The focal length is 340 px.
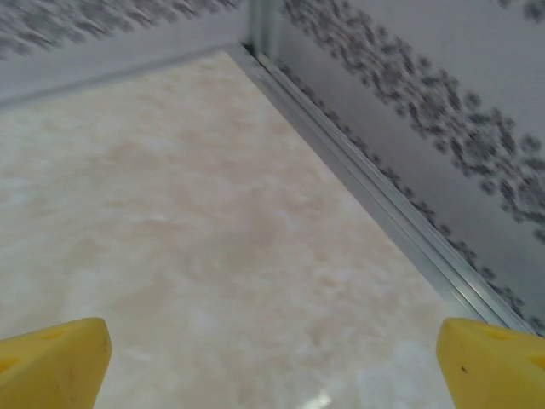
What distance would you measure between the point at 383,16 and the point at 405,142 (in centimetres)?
13.1

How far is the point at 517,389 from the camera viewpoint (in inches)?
2.55

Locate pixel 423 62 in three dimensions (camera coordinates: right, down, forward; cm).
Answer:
(14.3, -13.8, 31.4)

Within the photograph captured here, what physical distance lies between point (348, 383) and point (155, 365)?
0.143 m

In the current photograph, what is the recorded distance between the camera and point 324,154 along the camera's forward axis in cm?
37.8

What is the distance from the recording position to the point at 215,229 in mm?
308

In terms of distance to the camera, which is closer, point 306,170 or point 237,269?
point 237,269

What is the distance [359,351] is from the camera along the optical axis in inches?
10.31

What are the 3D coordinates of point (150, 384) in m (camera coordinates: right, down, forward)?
(-0.086, 0.124, 0.234)

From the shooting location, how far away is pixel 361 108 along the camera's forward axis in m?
0.402

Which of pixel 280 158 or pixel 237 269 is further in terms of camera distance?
pixel 280 158

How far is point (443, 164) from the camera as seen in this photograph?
0.345m

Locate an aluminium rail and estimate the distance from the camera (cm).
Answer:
(383, 204), 34.5 cm

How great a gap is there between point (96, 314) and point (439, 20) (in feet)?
1.218

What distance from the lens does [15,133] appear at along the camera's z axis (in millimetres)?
346

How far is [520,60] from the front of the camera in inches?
9.81

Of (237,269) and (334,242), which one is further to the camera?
(334,242)

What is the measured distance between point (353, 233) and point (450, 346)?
0.777 ft
